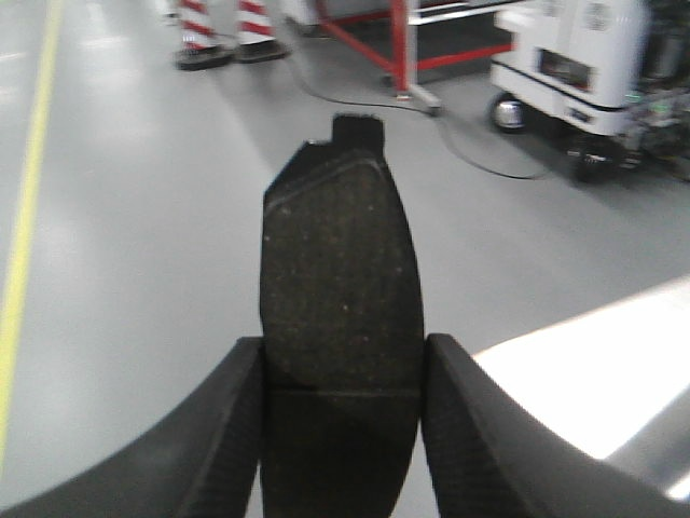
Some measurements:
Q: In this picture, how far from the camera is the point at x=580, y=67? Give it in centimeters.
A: ~194.0 cm
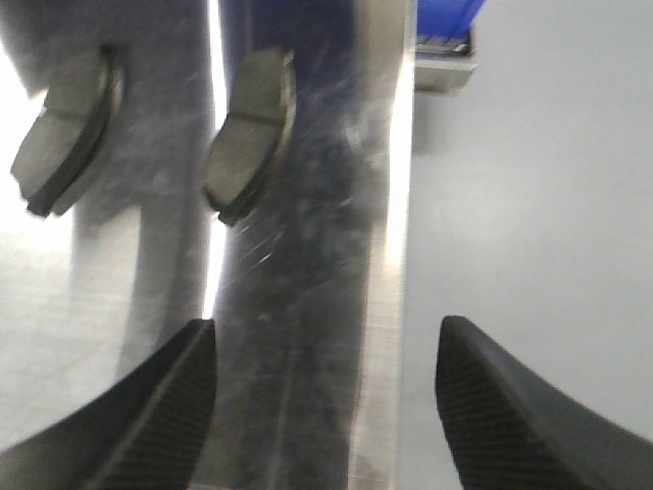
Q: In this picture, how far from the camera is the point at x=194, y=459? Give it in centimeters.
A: ~10.4 cm
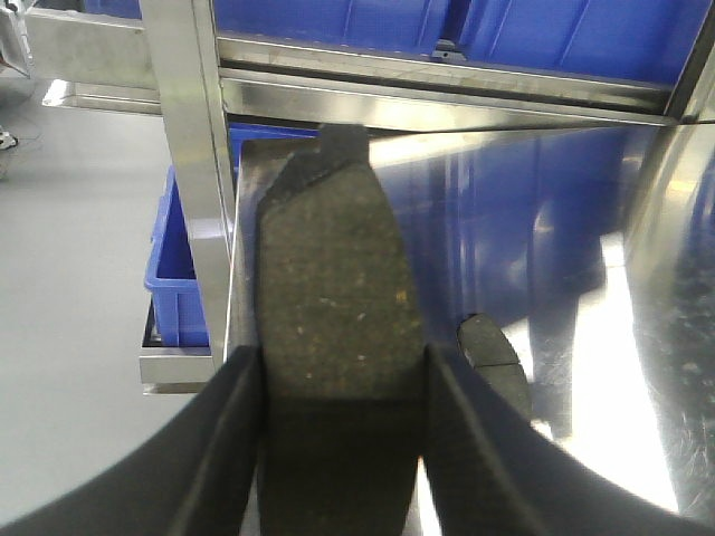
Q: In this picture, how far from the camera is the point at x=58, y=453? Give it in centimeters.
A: ~118.3 cm
